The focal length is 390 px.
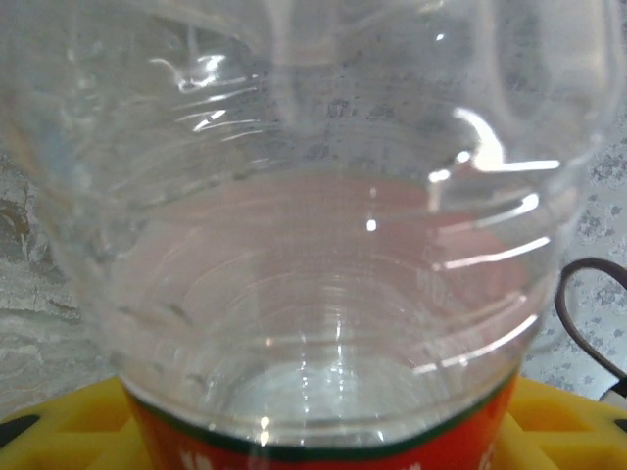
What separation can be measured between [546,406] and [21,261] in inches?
13.52

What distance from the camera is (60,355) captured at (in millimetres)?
283

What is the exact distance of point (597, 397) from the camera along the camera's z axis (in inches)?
18.90

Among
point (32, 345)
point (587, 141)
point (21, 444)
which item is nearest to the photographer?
point (21, 444)

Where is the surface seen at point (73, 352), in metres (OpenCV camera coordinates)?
(-0.188, 0.090, 0.292)

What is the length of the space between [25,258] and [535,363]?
57.2cm

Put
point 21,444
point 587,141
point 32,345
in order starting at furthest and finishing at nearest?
point 587,141, point 32,345, point 21,444

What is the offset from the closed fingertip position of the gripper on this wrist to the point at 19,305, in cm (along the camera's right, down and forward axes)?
(-21.7, 1.5, 18.1)

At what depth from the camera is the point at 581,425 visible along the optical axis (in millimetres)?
60

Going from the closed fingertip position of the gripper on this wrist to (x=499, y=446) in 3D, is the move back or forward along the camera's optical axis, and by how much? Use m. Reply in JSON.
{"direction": "back", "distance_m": 0.035}

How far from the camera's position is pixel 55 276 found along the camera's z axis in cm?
30.3

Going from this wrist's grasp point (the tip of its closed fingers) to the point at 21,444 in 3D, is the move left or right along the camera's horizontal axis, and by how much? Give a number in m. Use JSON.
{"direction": "left", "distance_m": 0.045}

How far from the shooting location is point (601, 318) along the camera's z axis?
1.539ft

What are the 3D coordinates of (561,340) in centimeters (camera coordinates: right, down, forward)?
(31.2, 13.4, 48.7)

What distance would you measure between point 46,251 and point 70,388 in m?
0.109

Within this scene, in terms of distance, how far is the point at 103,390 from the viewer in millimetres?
72

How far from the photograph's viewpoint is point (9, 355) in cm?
25.7

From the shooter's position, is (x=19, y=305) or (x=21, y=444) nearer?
(x=21, y=444)

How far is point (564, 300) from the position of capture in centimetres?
47.9

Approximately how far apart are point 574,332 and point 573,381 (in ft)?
0.217

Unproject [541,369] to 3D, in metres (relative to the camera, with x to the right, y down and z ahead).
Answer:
(0.293, 0.176, 0.500)

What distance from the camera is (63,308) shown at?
0.299m

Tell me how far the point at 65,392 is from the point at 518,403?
314mm

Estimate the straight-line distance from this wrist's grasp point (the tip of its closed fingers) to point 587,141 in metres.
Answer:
0.493

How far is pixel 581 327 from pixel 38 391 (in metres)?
0.566

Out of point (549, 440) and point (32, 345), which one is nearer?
point (549, 440)

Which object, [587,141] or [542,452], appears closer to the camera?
[542,452]
